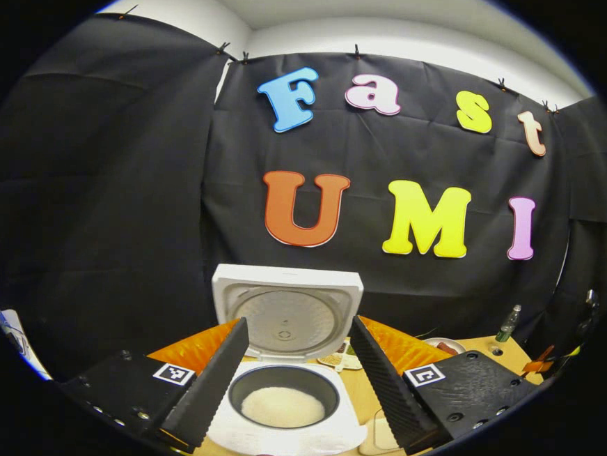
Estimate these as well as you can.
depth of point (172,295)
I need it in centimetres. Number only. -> 67.9
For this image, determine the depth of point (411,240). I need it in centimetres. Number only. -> 70.9
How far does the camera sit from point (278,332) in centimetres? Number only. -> 35.6
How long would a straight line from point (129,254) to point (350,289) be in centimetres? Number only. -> 65.3
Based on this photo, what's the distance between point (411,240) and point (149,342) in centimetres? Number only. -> 105.1
